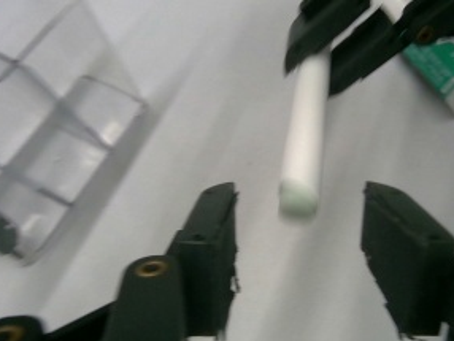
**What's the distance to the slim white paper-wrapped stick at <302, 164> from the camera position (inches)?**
4

